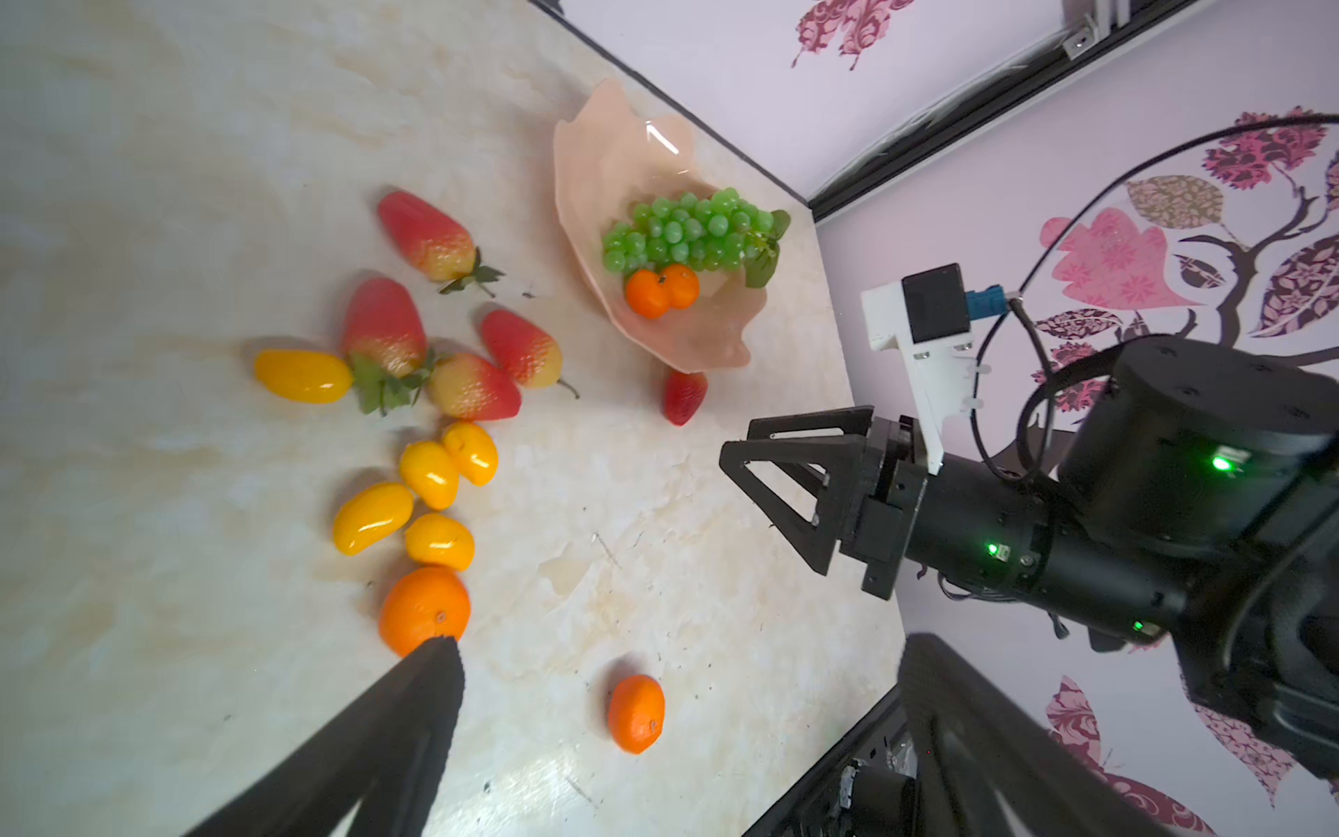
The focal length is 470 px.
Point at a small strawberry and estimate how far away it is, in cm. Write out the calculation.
Location: (471, 390)
Edges: (426, 386), (515, 386)
Size in the image = 515 - 426 = 89 px
Real size: about 5.1 cm
Depth = focal length * real size / size in the image = 470 * 5.1 / 89 = 26.9 cm
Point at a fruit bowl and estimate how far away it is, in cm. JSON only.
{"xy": [625, 161], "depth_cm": 44.2}
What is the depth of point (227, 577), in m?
0.207
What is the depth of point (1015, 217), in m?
0.694
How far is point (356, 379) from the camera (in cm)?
24.7
